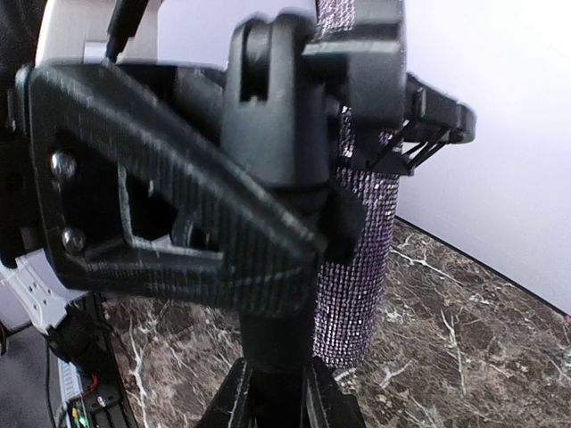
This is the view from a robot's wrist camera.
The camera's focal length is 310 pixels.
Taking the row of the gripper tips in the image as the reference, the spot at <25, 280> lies above it.
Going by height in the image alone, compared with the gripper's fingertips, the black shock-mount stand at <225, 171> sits higher.
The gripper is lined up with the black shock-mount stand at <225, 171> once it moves 1.0 centimetres to the left and 7.1 centimetres up.
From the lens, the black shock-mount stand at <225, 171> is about 5.4 centimetres away.
